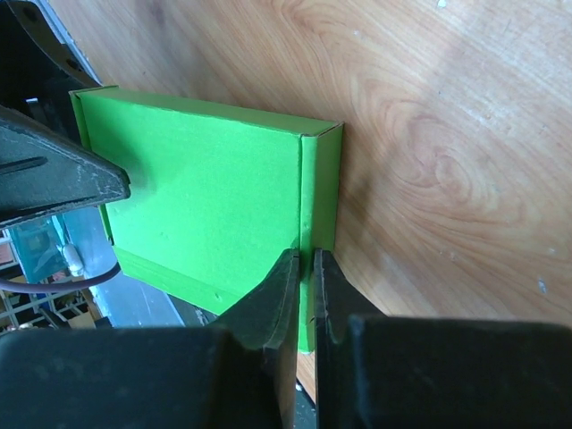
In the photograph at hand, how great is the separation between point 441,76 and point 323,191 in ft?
0.17

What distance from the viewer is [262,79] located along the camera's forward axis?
0.17 m

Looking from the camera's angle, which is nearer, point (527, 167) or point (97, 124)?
point (527, 167)

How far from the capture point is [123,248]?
21.2 centimetres

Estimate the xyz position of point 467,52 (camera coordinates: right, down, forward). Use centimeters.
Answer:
(4.8, -4.3, 9.8)

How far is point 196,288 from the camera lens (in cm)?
19.3

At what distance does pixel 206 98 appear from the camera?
214 millimetres

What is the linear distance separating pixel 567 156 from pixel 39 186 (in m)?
0.20

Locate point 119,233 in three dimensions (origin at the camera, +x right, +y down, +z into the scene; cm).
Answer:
(-8.8, 1.0, 20.9)

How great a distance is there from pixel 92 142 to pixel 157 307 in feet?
0.88

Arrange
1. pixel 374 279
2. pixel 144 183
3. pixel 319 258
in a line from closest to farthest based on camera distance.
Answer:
pixel 319 258, pixel 374 279, pixel 144 183

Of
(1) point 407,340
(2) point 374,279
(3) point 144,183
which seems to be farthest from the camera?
(3) point 144,183

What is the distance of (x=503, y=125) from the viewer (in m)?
0.10

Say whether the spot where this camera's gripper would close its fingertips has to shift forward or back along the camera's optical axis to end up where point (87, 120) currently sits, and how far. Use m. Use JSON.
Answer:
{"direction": "forward", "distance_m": 0.034}

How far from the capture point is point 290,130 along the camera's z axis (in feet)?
0.41

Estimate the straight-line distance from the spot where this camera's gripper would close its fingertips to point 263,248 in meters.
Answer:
0.01

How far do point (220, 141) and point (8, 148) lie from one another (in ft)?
0.31

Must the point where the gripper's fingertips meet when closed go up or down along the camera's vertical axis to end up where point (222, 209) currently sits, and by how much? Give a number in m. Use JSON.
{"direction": "up", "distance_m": 0.019}

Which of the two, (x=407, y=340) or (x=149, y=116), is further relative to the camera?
(x=149, y=116)

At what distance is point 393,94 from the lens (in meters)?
0.12

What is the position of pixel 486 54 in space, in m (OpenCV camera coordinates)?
(0.052, -0.041, 0.095)

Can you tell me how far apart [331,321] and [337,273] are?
0.04 m

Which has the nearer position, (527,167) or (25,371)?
(25,371)

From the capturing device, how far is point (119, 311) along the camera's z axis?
2.007ft

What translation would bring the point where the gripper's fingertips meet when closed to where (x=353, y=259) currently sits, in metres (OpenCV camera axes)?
(0.026, 0.002, 0.009)

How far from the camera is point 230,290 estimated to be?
0.18 meters

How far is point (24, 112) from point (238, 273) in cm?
15.7
